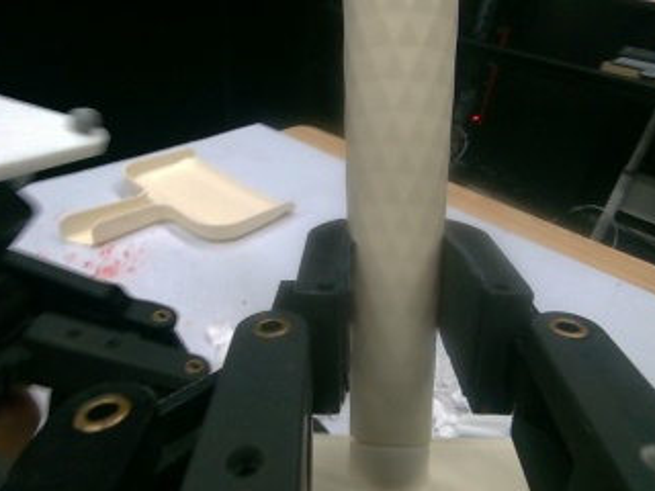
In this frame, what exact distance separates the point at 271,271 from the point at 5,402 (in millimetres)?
262

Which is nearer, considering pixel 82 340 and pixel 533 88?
pixel 82 340

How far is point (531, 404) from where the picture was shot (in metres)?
0.071

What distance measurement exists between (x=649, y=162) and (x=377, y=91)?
1.727 m

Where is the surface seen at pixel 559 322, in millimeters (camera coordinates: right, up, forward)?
(38, -13, 71)

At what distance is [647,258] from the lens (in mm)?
1536

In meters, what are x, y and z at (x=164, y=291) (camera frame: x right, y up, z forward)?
(-0.126, -0.036, 0.355)

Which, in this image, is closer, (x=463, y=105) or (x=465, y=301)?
(x=465, y=301)

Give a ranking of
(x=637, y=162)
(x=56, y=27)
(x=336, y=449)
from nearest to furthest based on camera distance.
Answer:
(x=336, y=449) < (x=56, y=27) < (x=637, y=162)

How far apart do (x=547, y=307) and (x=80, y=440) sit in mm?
384

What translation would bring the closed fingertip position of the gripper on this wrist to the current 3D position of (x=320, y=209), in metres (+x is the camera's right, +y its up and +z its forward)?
(-0.023, 0.045, 0.367)

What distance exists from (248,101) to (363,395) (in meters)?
1.421

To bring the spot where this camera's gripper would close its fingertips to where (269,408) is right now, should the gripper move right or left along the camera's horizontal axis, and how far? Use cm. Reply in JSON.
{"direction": "left", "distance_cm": 2.4}

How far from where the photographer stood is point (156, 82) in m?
1.144

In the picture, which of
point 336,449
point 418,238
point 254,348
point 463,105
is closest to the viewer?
point 254,348

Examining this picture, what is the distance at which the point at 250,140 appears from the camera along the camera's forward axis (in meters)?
0.618

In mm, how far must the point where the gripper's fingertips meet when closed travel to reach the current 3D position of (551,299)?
325

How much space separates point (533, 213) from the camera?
170.7 centimetres

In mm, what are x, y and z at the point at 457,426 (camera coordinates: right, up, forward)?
(81, -112, 270)

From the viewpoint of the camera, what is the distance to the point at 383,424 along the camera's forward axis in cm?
9.6

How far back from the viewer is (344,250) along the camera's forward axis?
0.090 metres

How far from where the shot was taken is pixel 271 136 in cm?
63.9

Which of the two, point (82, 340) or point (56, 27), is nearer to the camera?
point (82, 340)

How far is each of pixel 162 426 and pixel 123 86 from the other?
118.8 cm

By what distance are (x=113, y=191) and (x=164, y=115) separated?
2.650 feet

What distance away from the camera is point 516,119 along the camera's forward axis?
172.7 cm

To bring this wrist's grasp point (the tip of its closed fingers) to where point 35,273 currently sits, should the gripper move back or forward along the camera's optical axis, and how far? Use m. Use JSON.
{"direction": "forward", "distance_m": 0.023}
